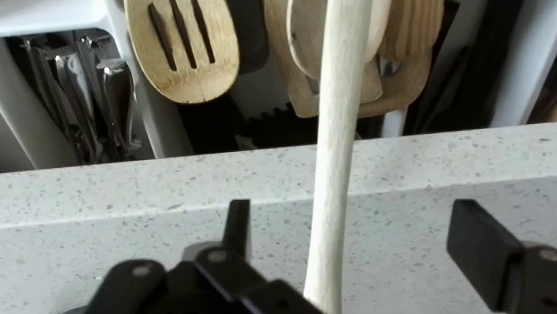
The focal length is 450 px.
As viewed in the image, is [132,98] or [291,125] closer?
[132,98]

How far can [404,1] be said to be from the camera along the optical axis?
0.255 m

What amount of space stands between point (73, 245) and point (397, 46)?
0.214m

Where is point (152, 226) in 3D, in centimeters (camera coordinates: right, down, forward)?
(-6.5, 3.5, 22.7)

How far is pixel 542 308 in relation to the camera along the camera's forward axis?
9.2 cm

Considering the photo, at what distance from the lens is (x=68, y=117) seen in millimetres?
337

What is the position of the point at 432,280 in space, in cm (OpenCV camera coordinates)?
(10.0, 8.1, 29.4)

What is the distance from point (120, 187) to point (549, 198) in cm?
22.5

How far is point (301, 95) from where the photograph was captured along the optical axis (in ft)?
0.974

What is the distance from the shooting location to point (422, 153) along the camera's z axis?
24.0cm

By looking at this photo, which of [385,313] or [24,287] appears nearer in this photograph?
[24,287]

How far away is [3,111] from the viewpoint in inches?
11.91

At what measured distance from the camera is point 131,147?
13.62 inches

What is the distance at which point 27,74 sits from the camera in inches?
12.38

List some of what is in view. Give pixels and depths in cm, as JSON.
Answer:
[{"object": "serving spoon", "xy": [335, 134], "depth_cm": 19.1}, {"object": "wooden slotted spoon", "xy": [182, 81], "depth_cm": 26.5}]

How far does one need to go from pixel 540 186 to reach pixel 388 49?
4.34 inches

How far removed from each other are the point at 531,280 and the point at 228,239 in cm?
7.7

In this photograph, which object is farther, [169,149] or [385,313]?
[169,149]
